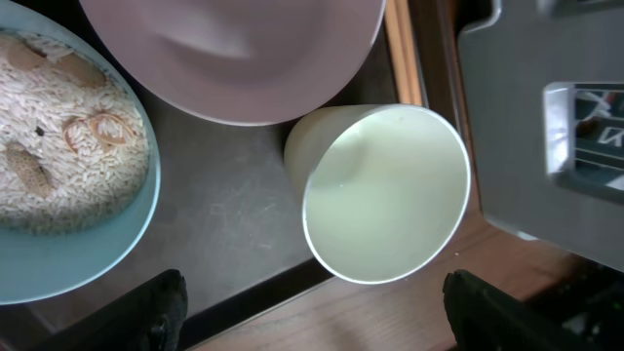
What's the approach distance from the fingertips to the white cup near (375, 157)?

10.2 centimeters ahead.

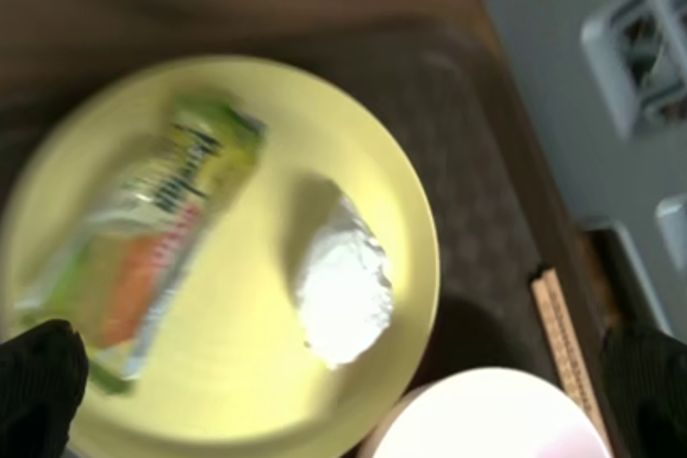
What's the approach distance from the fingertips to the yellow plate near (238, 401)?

9.7 centimeters ahead.

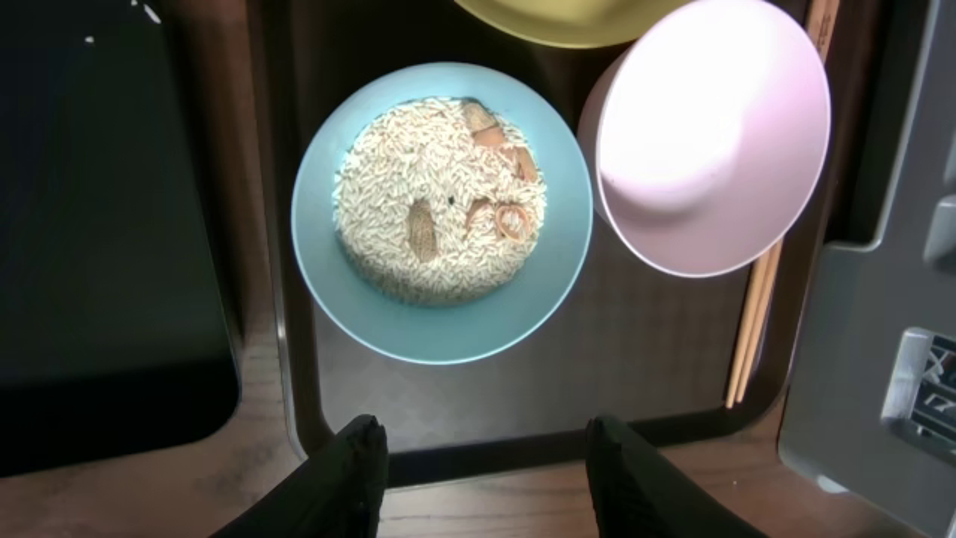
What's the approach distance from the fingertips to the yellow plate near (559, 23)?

17.7 centimeters ahead.

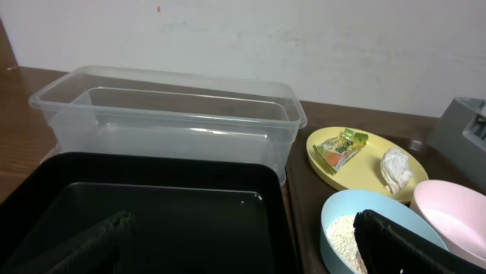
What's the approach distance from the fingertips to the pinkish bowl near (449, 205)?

17.2 centimeters ahead.

